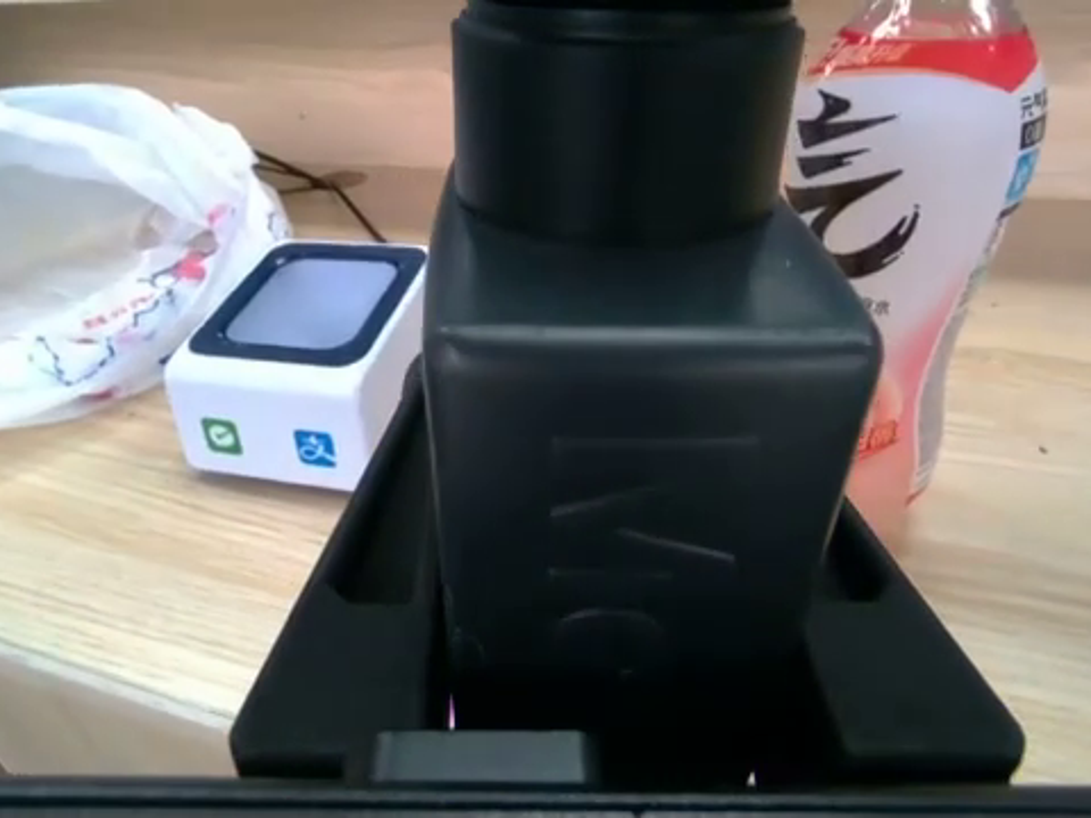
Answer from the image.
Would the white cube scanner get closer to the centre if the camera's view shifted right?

No

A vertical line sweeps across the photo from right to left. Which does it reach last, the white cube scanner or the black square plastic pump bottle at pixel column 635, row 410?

The white cube scanner

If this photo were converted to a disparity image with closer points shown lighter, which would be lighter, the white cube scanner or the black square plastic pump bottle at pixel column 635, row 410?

The black square plastic pump bottle

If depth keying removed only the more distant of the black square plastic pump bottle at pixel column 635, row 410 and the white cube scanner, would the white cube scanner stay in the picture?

No

